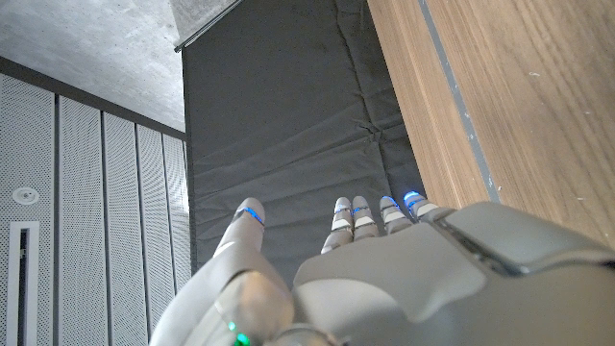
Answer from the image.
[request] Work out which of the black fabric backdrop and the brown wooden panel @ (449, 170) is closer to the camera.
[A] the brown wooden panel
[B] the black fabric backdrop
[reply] A
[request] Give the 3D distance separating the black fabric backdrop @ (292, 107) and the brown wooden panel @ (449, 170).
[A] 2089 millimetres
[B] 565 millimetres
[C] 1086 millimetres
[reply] B
